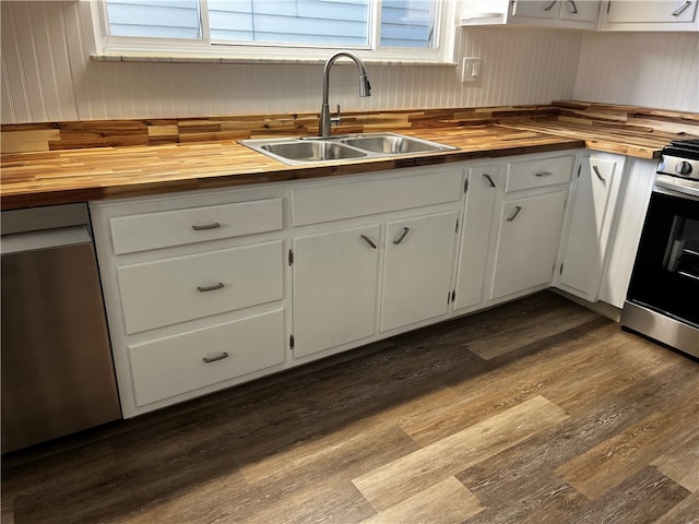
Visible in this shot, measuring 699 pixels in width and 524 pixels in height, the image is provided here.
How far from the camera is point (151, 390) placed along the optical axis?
1.82 meters

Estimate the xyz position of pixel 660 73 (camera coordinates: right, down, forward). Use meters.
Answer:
(1.69, -1.03, 2.94)

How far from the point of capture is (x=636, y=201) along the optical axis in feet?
8.20

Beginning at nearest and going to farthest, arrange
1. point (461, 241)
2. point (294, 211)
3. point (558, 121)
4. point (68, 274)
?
point (68, 274) → point (294, 211) → point (461, 241) → point (558, 121)

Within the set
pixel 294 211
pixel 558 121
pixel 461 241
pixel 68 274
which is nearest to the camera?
pixel 68 274

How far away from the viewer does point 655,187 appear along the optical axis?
93.4 inches

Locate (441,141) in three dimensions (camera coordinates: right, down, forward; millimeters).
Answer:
(422, -552, 2473)

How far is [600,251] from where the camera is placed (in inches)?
105

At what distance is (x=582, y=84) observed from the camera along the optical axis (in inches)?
132

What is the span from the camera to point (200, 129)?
2203 millimetres

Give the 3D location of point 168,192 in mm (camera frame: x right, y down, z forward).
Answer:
(-543, -209, 1624)

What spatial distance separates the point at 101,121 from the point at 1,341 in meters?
0.89

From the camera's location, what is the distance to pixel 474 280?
8.30 feet

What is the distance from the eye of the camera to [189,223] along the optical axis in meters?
1.69

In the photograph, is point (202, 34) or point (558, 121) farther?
point (558, 121)

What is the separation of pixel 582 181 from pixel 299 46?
59.6 inches

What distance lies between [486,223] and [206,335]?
4.35ft

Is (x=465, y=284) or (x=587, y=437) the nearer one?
(x=587, y=437)

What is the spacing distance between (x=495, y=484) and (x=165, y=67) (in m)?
1.90

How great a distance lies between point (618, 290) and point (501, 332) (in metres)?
0.61

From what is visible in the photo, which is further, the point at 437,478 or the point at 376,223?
the point at 376,223

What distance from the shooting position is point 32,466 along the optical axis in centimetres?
170

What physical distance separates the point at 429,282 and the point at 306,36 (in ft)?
4.07
